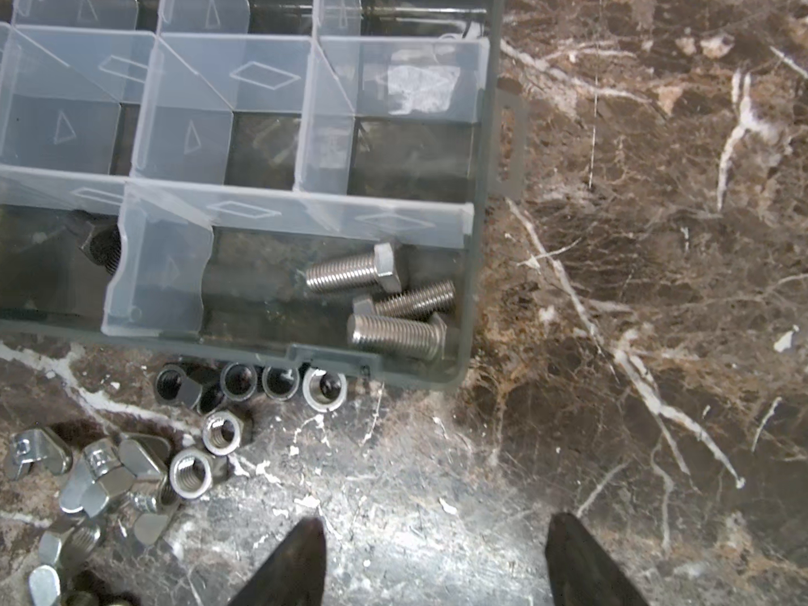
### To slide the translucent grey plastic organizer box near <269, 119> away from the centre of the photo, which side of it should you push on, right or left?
Right

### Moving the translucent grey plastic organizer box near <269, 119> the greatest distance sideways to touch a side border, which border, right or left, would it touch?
Right

